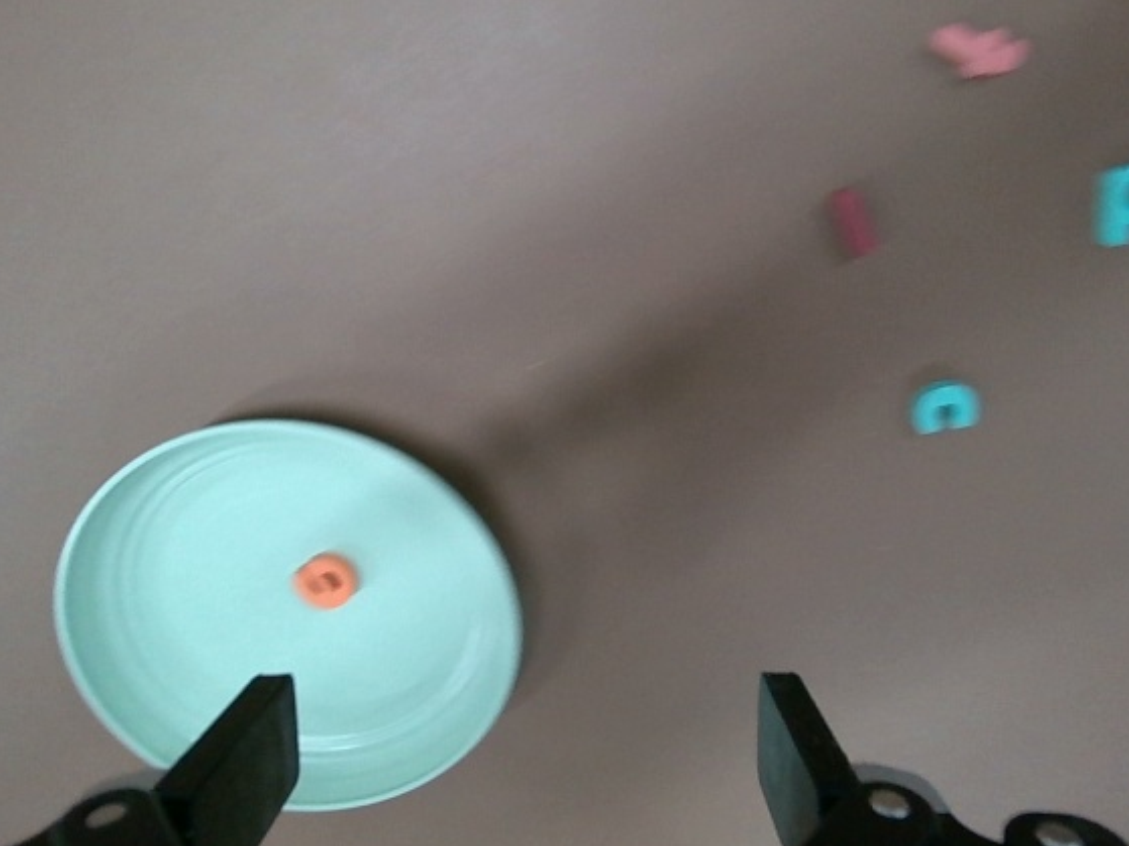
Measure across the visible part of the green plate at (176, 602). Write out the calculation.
Actual size: about 19.6 cm
Edges: (67, 538), (513, 682)
Apparent size = sqrt((513 - 67)^2 + (682 - 538)^2) = 469 px
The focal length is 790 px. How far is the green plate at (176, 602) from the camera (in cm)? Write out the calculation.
Distance = focal length * actual size / apparent size = 790 * 19.6 / 469 = 33.0 cm
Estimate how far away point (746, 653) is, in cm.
37.9
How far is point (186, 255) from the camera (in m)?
0.314
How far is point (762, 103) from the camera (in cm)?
30.5
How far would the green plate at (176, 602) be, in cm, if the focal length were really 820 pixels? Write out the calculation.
Distance = focal length * actual size / apparent size = 820 * 19.6 / 469 = 34.3 cm
